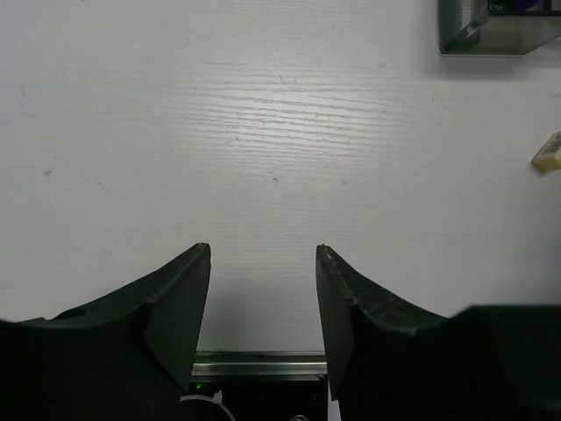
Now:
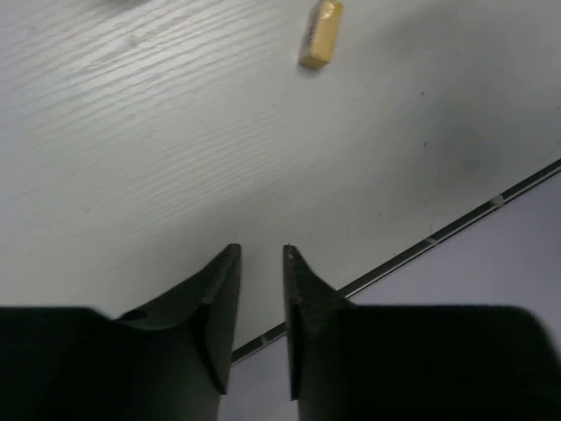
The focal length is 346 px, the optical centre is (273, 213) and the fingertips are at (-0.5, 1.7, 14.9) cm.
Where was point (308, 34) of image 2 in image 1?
[551, 145]
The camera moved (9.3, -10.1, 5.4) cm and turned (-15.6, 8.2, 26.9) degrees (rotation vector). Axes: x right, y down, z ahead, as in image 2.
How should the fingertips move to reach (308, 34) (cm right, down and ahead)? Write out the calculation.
In image 1: (551, 145)
Lens distortion: small
Without the rotation = (551, 145) rotated by (15.6, -8.2, -26.9) degrees = (428, -65)
Disparity in x = 428 − 308 = 120 px
Pixels from centre = 428 − 273 = 155 px
Depth = (focal length × move right − pixels from centre × move ahead) / disparity = (346 × 9.3 − 155 × 5.4) / 120 = (3217.8 − 837) / 120 = 2380.8 / 120 = 19.8 cm
Right of the camera ≈ 2.0 cm
Down from the camera ≈ -10.4 cm
Offset = (right, down, depth) − fingertips = (2.0, -10.4, 19.8) − (-0.5, 1.7, 14.9) = (2.5, -12.1, 4.9) cm
Would closing now pinch that exact spot? no
